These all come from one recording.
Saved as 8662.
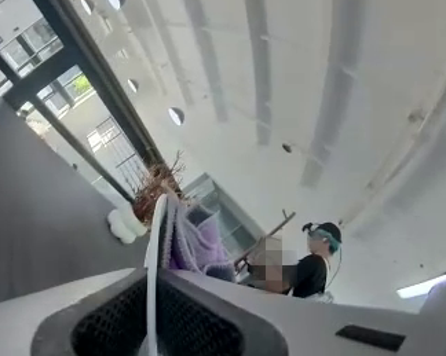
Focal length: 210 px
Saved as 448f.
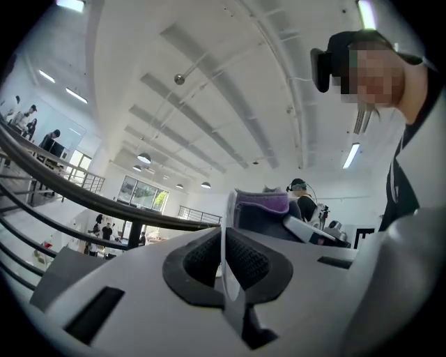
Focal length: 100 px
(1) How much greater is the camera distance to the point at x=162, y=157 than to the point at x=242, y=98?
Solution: 373 cm
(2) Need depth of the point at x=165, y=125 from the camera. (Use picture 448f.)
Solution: 376 cm
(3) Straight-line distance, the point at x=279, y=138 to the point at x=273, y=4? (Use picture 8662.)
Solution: 287 cm
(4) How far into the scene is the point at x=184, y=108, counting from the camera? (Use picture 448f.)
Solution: 290 cm
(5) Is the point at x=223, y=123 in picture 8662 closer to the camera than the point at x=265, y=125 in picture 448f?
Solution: Nope
